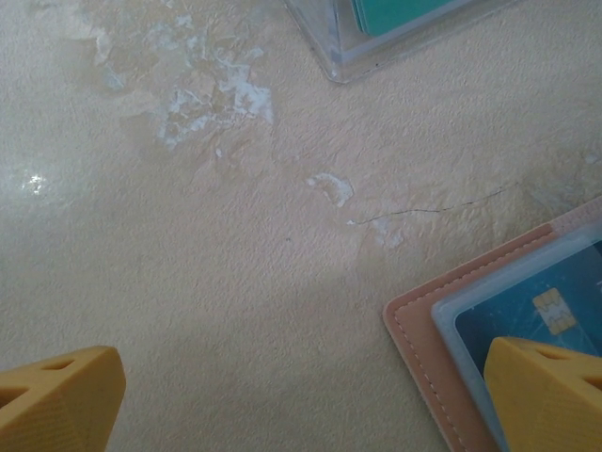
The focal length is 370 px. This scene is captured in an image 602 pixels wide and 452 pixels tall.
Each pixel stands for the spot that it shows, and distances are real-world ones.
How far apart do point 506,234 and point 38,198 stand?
158mm

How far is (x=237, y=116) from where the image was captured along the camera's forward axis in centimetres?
12.8

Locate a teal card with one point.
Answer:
(395, 12)

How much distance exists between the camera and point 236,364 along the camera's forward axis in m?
0.11

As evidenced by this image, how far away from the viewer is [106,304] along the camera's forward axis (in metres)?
0.12

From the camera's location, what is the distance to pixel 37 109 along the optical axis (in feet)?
0.44

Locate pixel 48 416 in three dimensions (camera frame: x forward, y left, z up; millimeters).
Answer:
(69, 47, -36)

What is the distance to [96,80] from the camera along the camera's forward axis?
0.14 metres

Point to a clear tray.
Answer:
[343,66]

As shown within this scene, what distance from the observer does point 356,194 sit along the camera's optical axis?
0.12 m

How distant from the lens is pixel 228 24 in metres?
0.14

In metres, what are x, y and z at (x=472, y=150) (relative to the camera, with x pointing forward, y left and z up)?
(0.120, -0.058, 0.024)

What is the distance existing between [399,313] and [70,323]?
0.345 ft

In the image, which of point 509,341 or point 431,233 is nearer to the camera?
point 509,341

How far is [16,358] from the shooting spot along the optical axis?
117 mm

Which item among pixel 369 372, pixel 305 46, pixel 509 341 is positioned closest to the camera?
pixel 509 341

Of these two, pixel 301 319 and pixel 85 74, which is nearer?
pixel 301 319

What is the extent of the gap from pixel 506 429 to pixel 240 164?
0.10 metres

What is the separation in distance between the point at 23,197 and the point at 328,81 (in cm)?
11.5
